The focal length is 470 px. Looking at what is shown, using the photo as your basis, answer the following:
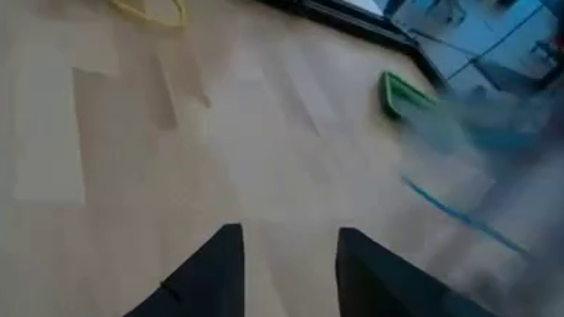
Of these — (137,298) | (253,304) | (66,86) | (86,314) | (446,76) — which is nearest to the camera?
(86,314)

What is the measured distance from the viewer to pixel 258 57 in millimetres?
554

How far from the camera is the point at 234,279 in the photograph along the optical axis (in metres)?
0.078

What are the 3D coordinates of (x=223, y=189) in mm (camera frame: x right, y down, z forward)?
(-48, 25, 375)

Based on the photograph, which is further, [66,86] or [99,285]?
[66,86]

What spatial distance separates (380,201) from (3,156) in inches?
13.59

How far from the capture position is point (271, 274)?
1.128ft

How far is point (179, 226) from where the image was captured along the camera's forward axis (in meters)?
0.327

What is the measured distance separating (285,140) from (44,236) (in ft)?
0.845

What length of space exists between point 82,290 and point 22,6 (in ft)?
0.884

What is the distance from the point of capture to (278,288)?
0.338m

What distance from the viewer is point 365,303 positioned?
80mm

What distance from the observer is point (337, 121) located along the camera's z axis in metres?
0.553

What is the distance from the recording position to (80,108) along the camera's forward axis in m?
0.350

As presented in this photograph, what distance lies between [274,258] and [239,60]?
0.255m

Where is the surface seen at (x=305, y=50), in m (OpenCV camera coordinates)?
(0.030, -0.145, 0.639)

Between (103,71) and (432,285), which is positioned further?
(103,71)

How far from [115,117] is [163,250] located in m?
0.123

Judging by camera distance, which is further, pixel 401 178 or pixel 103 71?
pixel 401 178

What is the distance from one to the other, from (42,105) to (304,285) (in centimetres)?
23.5

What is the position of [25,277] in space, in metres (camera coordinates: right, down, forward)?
(-0.141, 0.065, 0.245)

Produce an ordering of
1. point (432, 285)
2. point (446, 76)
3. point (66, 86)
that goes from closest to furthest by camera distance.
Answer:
point (432, 285) → point (66, 86) → point (446, 76)

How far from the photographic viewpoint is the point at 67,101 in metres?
0.347
